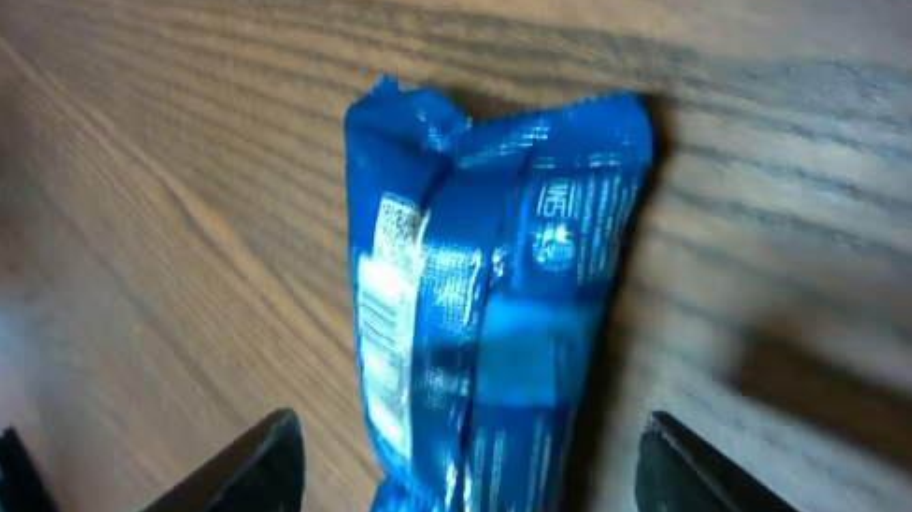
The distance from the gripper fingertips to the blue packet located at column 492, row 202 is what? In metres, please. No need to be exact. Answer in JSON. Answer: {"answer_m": 0.04}
